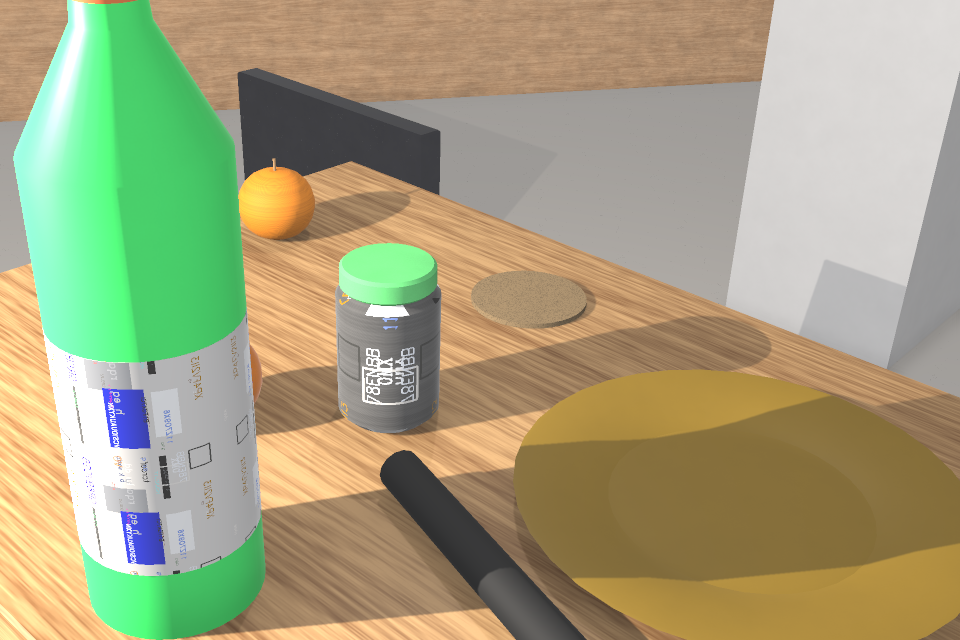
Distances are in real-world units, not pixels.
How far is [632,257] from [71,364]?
7.949ft

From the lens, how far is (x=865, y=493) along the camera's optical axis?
2.133 ft

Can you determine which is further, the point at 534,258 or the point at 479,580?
the point at 534,258

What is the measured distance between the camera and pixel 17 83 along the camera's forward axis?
3.506m

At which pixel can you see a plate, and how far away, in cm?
(743,509), 63.3 cm

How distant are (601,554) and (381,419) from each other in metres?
0.170

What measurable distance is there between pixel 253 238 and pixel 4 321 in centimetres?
21.8

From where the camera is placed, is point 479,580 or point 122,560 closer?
point 122,560

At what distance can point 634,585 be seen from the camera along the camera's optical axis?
56.3 cm

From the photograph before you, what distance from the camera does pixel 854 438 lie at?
0.689m

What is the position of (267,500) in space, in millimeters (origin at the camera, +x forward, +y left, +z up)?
(632, 121, -103)

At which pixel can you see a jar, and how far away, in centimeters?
(388, 337), 65.5 centimeters

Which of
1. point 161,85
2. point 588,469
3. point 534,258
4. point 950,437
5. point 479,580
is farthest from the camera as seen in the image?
point 534,258

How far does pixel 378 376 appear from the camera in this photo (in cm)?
66.8

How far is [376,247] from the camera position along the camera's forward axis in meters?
0.685

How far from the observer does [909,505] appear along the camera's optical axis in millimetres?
632

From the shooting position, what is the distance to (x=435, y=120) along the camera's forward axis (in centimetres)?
371.2

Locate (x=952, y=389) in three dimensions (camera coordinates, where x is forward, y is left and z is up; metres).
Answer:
(2.307, -0.980, -0.144)

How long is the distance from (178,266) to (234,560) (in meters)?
0.162
